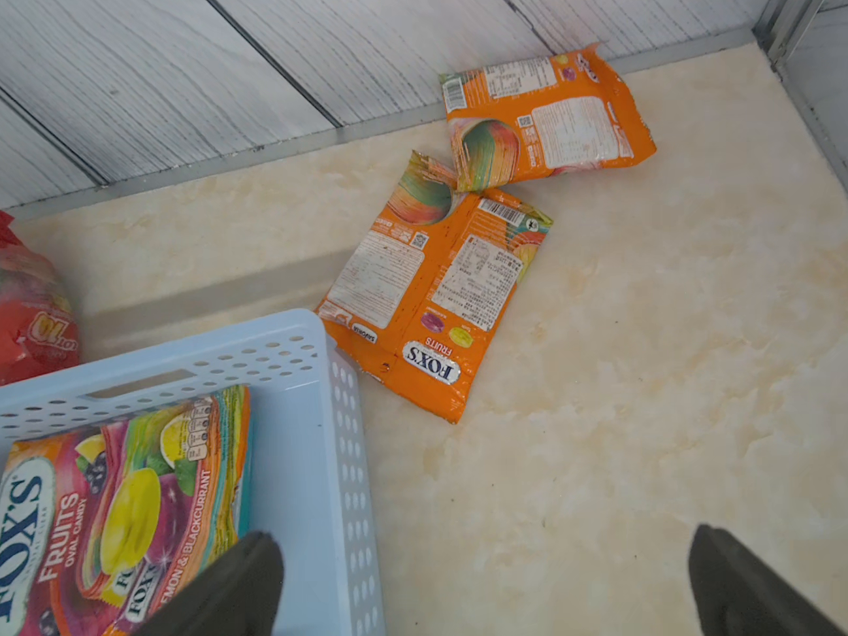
Prompt: Give the straight-line distance between the basket at pixel (276, 353) and the tool tip. (in metres)
Response: about 0.229 m

Prompt: Would you need to slide right to line up with the orange bag at pixel (411, 309)? True or false?
Response: false

Prompt: What distance along the pointing axis separates the jaws from the orange bag at pixel (411, 309)? (in metres)
Response: about 0.224 m

